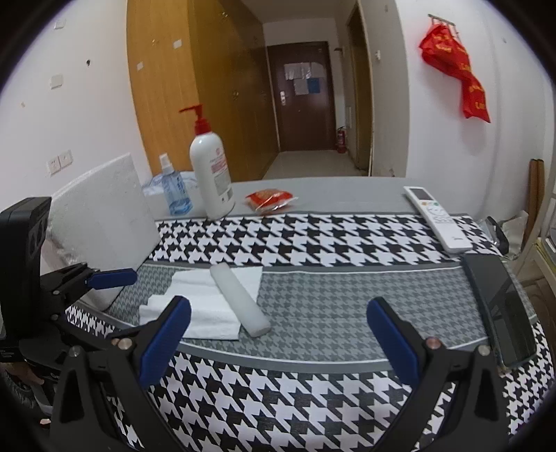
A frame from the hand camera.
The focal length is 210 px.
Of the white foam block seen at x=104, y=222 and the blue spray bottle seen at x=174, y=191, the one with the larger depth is the blue spray bottle.
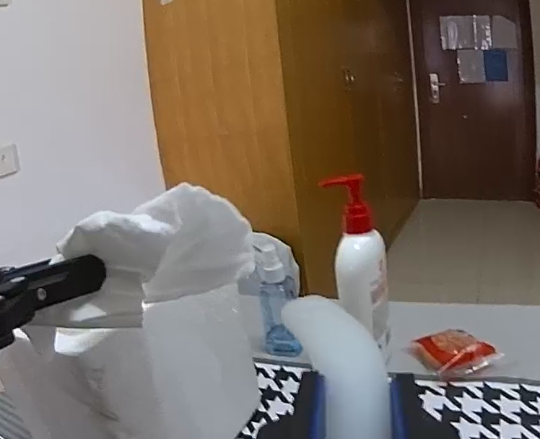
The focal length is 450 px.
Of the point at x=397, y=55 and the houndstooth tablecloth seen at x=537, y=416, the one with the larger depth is the point at x=397, y=55.
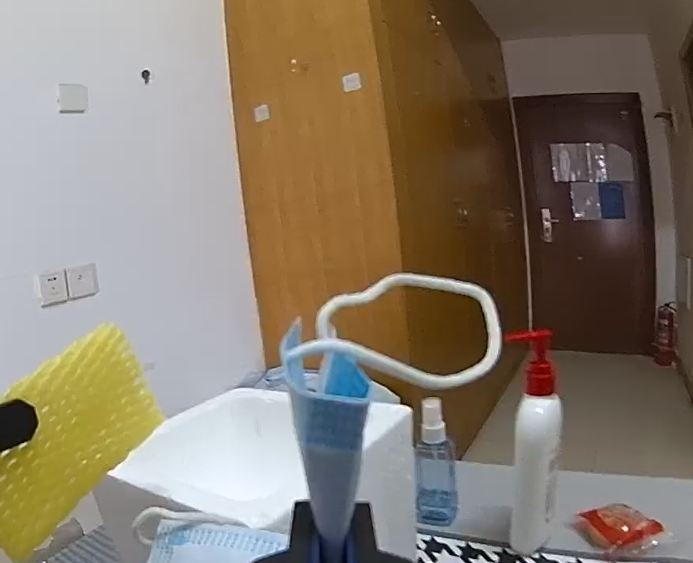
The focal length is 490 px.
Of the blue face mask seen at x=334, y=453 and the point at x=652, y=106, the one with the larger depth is the point at x=652, y=106.
